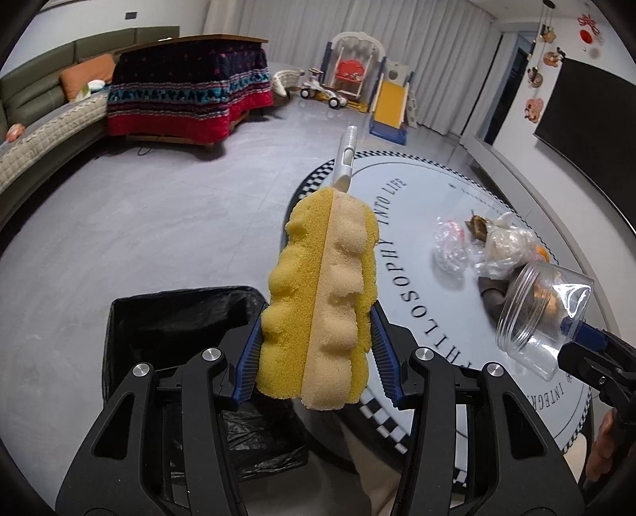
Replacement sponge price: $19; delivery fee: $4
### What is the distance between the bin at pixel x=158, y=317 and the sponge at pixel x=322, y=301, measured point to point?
45.7cm

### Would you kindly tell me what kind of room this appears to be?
It appears to be a living room with a play area at the far end.

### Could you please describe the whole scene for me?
A black gripper holds a yellow and beige sponge with wavy edges in a living room. Below it are an open bin with a black liner and a round table holding a clear jar on its side and some plastic bags. Further back are a green sofa, a table covered with a patterned cloth, and children's play equipment.

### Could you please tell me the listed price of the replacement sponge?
It is $19.

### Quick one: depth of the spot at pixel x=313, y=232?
11.1cm

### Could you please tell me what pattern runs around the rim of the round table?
A black and white checkered pattern runs around the rim.

